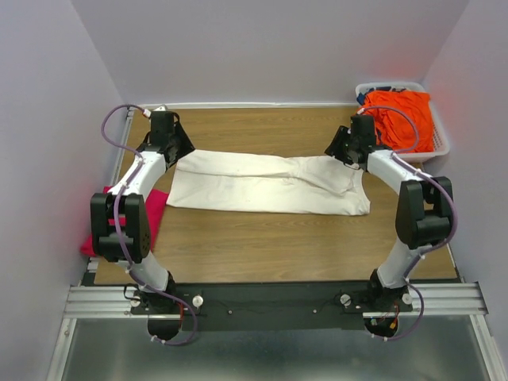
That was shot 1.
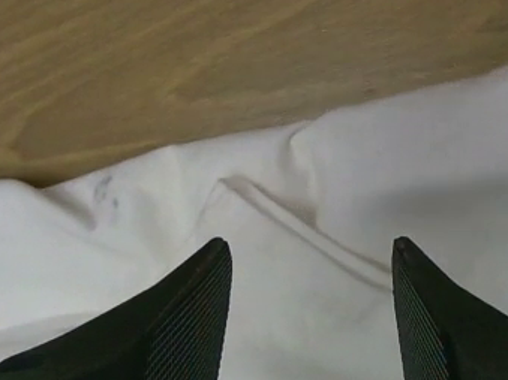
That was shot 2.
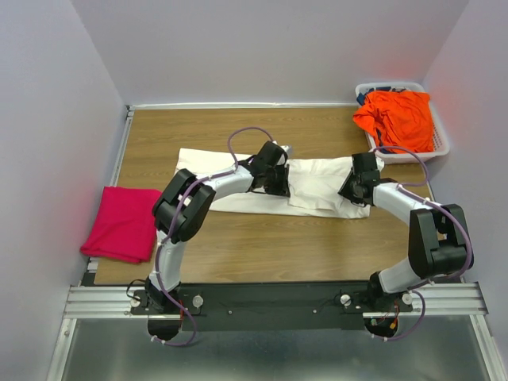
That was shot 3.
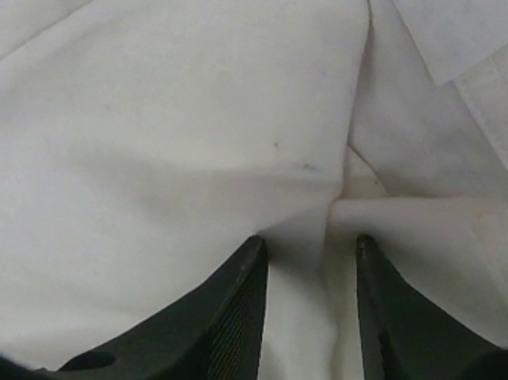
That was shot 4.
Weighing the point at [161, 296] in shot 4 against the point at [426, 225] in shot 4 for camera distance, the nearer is the point at [426, 225] in shot 4.
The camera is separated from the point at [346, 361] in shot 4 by 16.4 cm.
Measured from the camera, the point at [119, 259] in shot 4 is 17.7 cm away.
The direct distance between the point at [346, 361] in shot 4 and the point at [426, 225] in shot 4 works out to 4.8 cm.
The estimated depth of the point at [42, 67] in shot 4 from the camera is 16.4 cm.
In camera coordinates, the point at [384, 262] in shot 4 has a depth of 12.3 cm.
